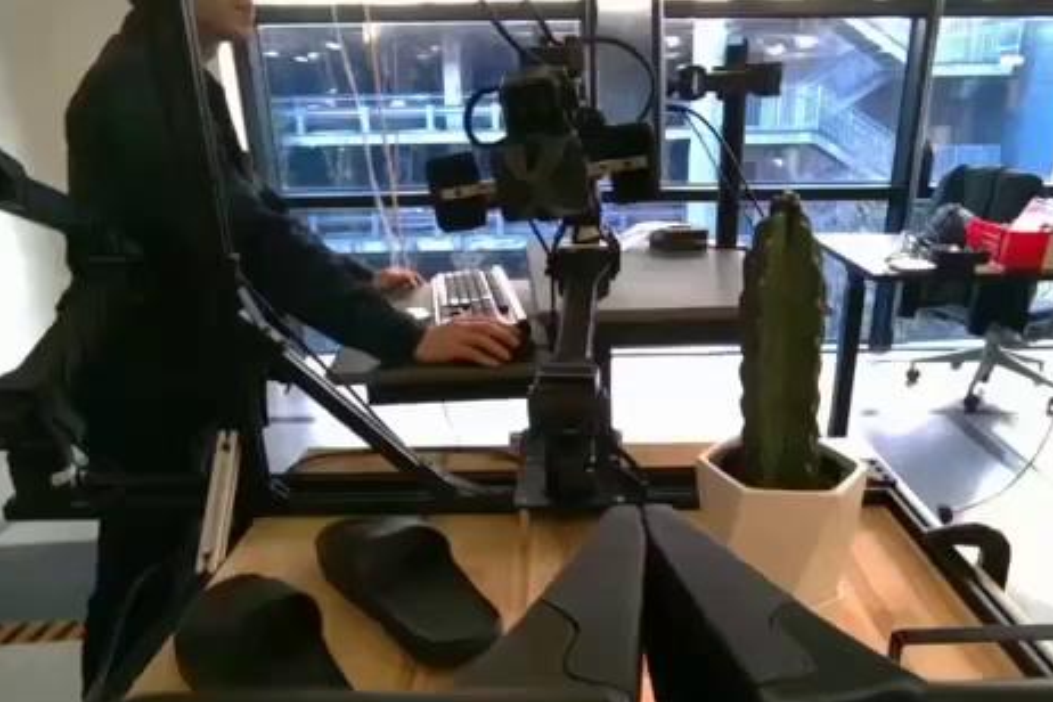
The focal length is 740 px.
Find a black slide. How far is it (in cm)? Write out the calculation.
Pixel: (388, 564)
Endpoints: (375, 619), (447, 547)
Apparent size = sqrt((447 - 375)^2 + (619 - 547)^2) = 102 px
Real size ≈ 9.6 cm
Distance from the camera = focal length * real size / apparent size = 740 * 9.6 / 102 = 69.6 cm
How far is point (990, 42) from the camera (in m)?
3.707
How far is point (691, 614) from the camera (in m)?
0.076
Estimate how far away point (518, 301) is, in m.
1.363
